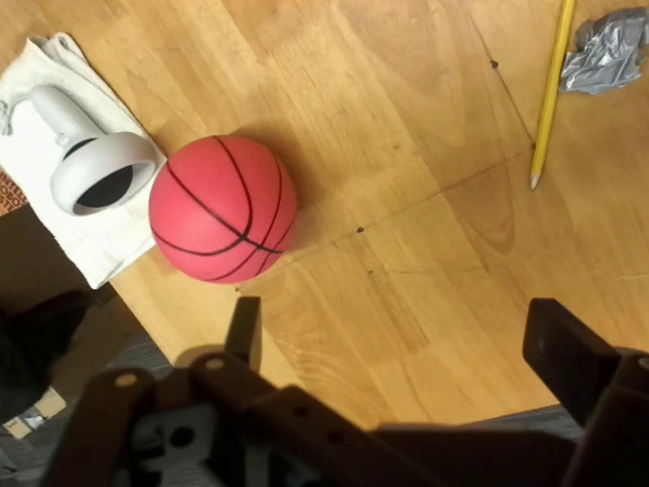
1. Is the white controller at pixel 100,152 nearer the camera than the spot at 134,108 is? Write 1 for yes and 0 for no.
1
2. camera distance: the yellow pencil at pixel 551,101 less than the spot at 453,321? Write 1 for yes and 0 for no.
1
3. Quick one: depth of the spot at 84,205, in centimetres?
Roughly 45.7 cm.
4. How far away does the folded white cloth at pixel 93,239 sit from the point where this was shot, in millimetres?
The depth is 523 mm.
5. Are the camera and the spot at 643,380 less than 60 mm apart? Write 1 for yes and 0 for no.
0
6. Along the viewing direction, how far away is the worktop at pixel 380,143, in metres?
It's about 0.408 m away.
